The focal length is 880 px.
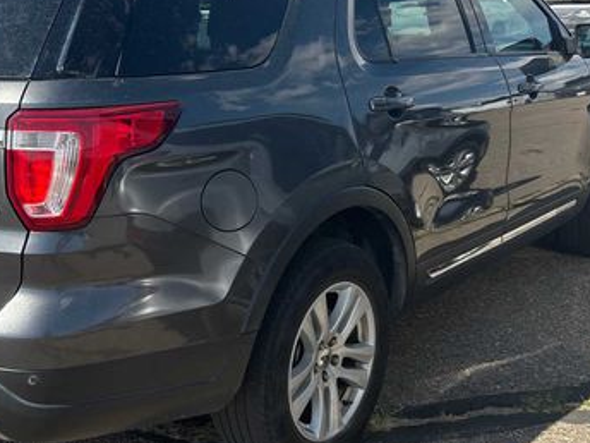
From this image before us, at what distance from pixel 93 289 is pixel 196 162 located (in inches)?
17.4

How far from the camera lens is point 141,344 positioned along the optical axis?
2.37 meters

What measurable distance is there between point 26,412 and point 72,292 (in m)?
0.34

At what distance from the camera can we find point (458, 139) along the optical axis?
12.0 ft

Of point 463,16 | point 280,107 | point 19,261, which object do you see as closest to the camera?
point 19,261

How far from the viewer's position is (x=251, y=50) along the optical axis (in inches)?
107

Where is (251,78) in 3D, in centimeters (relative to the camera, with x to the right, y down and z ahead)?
(-13, -43, 264)

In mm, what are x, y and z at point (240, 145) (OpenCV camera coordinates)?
(-155, -219, 2529)

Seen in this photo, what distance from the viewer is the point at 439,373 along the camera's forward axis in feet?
13.0

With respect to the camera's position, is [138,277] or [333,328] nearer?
[138,277]

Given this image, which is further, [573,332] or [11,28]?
[573,332]

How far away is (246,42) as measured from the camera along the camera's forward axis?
270cm

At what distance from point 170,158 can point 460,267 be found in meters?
1.90

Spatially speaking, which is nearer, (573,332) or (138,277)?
(138,277)

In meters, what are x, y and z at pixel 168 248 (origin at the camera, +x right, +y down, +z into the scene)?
(-0.34, 0.07, 2.36)

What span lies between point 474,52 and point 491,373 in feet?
4.55

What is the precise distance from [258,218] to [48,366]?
73 cm

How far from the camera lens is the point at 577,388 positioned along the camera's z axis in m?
3.86

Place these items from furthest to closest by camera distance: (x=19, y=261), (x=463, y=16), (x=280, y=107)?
(x=463, y=16)
(x=280, y=107)
(x=19, y=261)

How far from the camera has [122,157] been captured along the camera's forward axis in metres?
2.26

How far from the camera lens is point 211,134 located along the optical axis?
244 cm

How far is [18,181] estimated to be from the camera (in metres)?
2.19

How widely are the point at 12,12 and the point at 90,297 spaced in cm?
82
